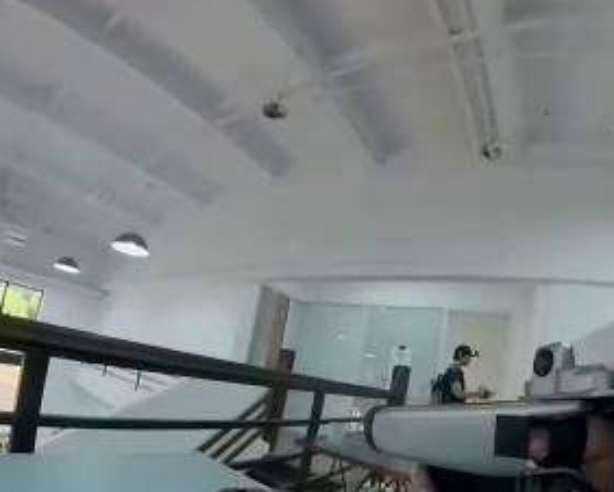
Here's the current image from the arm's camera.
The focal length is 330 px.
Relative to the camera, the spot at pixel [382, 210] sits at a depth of 3.86m.
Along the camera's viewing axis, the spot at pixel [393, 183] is 3.92m out.
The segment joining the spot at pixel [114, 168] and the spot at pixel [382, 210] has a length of 3.78m.
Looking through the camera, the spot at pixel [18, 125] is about 3.46m away.
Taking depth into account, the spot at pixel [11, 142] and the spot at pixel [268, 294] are 4.56m apart.
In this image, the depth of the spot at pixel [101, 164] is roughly 4.35m.
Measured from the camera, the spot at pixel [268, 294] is 5.02m away.
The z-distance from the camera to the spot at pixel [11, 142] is 3.70m.
